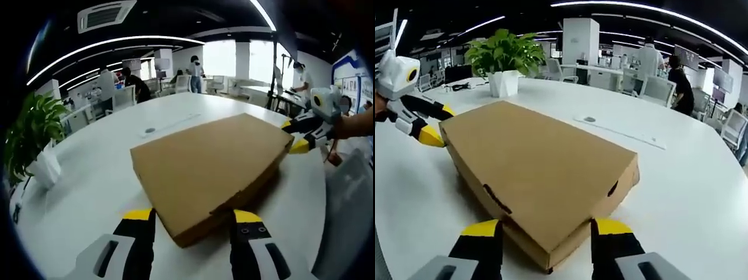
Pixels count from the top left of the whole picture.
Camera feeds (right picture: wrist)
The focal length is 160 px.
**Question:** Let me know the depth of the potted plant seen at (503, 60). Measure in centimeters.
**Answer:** 60.6 centimeters

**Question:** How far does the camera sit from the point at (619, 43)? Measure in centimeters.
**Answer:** 569.1 centimeters

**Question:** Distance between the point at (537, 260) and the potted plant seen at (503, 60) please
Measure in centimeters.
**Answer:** 70.9 centimeters

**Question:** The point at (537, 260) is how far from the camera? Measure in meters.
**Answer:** 0.103 meters

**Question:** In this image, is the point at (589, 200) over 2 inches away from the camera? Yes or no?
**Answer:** yes

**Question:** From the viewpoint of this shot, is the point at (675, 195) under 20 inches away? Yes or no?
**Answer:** yes

